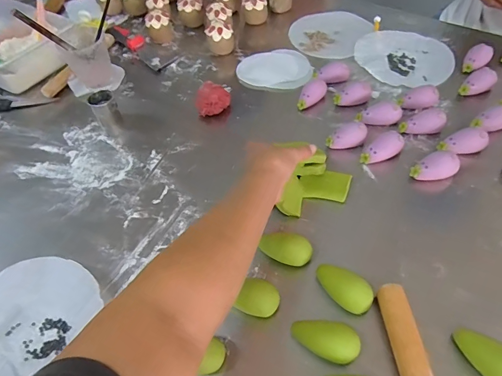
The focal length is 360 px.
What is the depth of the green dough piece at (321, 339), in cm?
38.8
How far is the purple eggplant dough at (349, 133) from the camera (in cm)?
58.4
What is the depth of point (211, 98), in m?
0.649
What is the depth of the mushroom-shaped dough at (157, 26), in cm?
82.8
